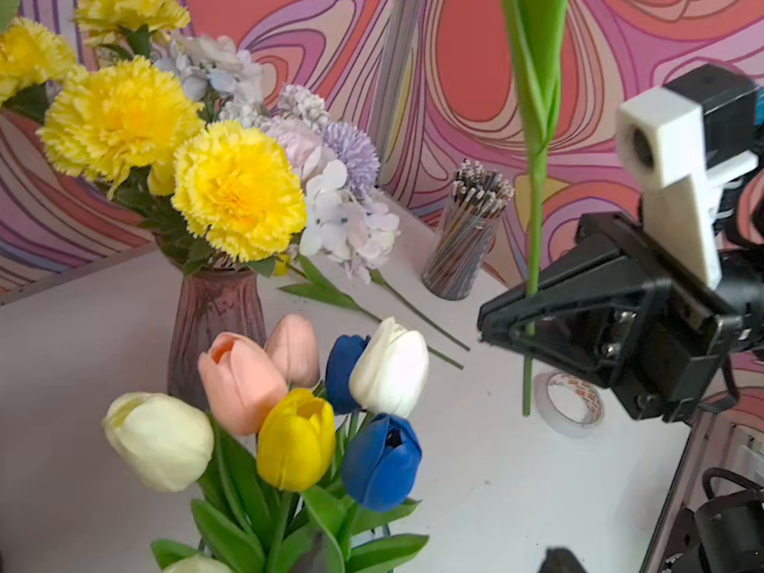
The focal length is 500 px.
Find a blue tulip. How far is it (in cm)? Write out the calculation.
Location: (377, 469)
Edge pixels: (368, 509), (393, 415)
Apparent span = √((393 − 368)² + (509 − 415)²) = 97 px
Actual span ≈ 3.9 cm
Distance from the camera = focal length × actual span ÷ apparent span = 500 × 3.9 ÷ 97 = 20.1 cm
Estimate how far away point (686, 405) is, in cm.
25.9
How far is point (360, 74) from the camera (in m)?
0.856
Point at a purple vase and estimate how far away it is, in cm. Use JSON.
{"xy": [220, 303], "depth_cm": 43.6}
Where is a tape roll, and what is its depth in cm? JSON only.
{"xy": [569, 420], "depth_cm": 64.6}
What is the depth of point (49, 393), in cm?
50.0
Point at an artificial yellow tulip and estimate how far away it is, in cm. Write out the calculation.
Location: (299, 429)
Edge pixels: (261, 428), (333, 452)
Apparent span = √((333 − 261)² + (452 − 428)²) = 76 px
Actual span ≈ 3.1 cm
Distance from the camera = focal length × actual span ÷ apparent span = 500 × 3.1 ÷ 76 = 20.4 cm
